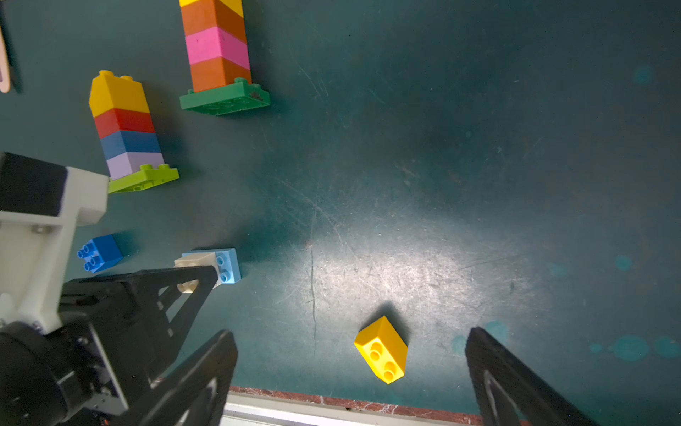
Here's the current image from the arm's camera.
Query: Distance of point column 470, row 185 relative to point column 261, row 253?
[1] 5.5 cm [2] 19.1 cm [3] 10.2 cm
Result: 2
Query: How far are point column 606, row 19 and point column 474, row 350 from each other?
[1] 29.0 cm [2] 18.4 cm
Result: 2
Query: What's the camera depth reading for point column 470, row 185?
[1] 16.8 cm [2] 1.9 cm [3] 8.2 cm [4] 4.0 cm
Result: 1
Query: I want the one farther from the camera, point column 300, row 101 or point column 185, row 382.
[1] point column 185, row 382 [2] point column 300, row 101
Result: 2
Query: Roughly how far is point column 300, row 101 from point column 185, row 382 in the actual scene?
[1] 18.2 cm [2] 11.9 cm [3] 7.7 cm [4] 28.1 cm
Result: 1
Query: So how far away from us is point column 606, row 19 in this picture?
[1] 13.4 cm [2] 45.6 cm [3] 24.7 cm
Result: 1
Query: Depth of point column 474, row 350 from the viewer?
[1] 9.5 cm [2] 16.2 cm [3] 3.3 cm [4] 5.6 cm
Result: 1
